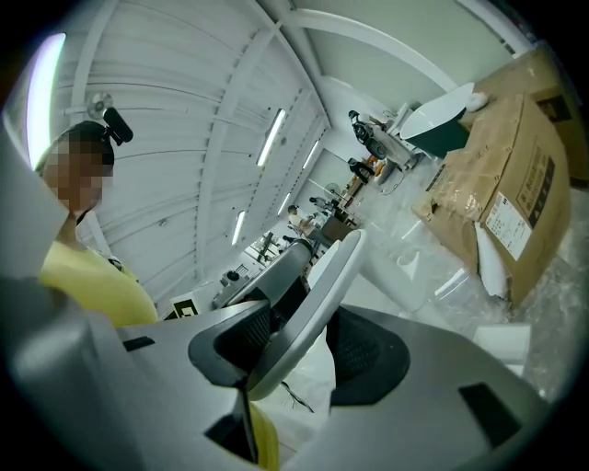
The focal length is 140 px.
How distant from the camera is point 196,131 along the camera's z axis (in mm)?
1355

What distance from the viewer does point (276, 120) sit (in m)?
2.109

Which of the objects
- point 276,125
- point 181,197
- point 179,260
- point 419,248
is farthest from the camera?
point 179,260

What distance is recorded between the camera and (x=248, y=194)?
367.2 cm

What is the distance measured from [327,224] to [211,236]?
289.6cm

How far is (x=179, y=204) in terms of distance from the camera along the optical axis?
1874mm

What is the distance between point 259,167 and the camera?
10.950 feet

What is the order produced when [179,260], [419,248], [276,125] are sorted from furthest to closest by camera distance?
[179,260] > [276,125] > [419,248]

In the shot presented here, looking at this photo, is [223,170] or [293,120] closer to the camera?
[223,170]

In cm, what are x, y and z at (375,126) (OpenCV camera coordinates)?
(142.4, -194.5, 190.6)

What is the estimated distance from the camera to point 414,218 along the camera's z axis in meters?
1.378

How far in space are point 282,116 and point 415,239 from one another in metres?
2.842

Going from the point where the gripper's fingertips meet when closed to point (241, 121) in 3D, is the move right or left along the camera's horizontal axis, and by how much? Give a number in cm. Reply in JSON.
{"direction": "left", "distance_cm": 90.3}

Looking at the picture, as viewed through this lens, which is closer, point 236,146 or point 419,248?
point 419,248

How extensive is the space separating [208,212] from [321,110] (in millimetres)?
4554

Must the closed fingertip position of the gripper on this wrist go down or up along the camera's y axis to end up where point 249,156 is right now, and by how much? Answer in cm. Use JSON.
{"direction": "up", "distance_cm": 176.4}

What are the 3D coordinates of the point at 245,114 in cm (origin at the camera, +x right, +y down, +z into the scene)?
(-83.8, -202.2, 181.9)

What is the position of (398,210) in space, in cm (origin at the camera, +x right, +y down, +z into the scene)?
(160.9, -39.1, 187.4)

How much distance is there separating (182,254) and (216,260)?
5.361 ft

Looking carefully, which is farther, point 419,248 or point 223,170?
point 223,170

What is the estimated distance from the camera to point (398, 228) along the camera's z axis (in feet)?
5.242

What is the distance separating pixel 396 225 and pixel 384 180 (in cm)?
220.7

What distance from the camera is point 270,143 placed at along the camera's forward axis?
2421mm

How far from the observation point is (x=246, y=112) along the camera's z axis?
1810 millimetres

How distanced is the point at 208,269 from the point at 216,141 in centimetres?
371.5

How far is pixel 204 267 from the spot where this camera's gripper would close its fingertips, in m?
4.375

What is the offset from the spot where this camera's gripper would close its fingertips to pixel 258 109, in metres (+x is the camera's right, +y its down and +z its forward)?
(-0.662, -2.309, 1.848)
